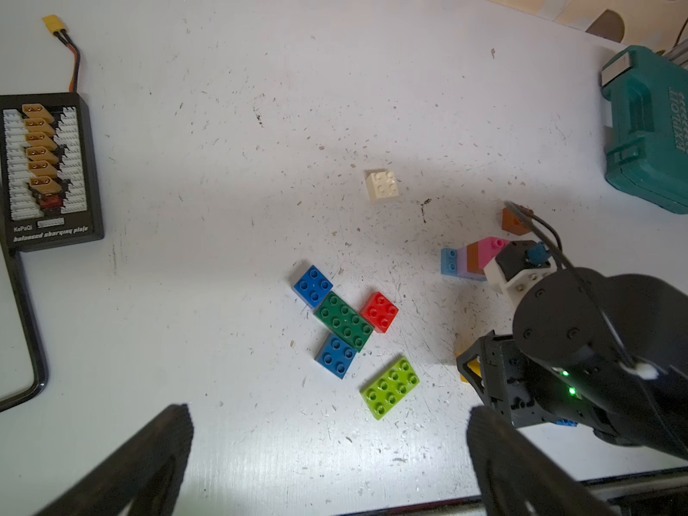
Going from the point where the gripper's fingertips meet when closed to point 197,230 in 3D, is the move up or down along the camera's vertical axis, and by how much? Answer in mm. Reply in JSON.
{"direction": "up", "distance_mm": 78}

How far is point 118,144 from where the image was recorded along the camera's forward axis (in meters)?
0.296

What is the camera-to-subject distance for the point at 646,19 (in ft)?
1.943

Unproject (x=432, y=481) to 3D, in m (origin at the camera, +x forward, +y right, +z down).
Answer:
(0.318, 0.096, 0.229)

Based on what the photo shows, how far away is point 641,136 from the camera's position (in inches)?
18.43

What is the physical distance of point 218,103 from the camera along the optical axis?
0.337 m

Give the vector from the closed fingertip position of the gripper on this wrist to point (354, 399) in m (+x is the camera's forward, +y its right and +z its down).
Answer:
(0.217, 0.015, 0.093)

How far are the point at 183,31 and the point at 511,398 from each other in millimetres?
514

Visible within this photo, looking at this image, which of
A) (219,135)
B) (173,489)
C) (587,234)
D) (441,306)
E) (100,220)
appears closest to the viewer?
(173,489)

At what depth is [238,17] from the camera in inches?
14.54

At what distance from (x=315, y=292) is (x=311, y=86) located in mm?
260

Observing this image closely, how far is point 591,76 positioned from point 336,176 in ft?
1.805

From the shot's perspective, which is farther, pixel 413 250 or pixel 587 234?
pixel 587 234

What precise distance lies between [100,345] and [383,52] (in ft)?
1.608

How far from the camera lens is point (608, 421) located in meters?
0.204

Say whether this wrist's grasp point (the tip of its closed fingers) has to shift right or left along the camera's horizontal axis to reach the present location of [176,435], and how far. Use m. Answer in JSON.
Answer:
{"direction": "left", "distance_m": 0.046}

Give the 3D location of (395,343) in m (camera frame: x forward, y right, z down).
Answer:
(0.339, 0.059, 0.093)

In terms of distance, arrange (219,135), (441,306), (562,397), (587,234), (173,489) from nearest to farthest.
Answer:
1. (173,489)
2. (562,397)
3. (219,135)
4. (441,306)
5. (587,234)

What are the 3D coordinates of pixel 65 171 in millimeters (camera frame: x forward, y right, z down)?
(263, -270, -78)

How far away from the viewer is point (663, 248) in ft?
1.662

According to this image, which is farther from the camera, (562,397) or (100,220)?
(100,220)

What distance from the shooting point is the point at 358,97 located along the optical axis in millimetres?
397

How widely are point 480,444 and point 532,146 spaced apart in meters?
0.509

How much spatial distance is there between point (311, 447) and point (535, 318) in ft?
0.772

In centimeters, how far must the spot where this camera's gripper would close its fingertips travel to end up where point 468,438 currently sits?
4.7

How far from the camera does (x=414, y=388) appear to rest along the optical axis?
1.095ft
